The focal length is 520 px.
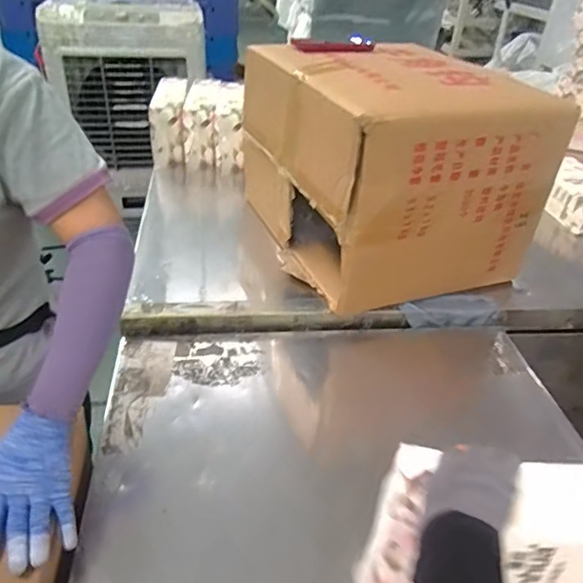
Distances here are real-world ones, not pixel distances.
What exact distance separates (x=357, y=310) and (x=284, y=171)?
1.021 ft

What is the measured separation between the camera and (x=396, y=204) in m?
0.83

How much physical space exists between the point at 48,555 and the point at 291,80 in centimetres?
80.3

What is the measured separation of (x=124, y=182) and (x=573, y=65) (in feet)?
5.67

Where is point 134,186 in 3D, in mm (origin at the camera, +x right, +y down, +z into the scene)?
(-636, -422, 2091)

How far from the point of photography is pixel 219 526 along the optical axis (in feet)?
2.13

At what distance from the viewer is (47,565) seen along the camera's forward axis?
542mm

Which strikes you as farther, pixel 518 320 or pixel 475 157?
pixel 518 320

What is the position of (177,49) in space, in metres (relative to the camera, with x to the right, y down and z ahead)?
(-0.420, -0.890, 1.907)

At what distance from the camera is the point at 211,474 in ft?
2.31

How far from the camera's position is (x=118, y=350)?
2.858ft

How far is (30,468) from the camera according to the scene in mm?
575

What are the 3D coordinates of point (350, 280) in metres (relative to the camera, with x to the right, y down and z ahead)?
(0.099, -0.018, 0.878)

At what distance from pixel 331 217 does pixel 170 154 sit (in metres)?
0.74

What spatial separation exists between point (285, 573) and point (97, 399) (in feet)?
1.19

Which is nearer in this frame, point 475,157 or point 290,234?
point 475,157

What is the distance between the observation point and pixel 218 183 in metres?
1.45

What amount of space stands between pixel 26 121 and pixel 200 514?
0.52m

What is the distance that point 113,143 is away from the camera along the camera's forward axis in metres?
2.04

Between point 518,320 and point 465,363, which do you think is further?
point 518,320

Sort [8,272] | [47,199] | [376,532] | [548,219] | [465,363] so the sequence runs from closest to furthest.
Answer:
1. [376,532]
2. [47,199]
3. [8,272]
4. [465,363]
5. [548,219]

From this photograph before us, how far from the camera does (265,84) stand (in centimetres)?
104.0

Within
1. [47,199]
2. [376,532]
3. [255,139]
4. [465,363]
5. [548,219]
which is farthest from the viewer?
[548,219]
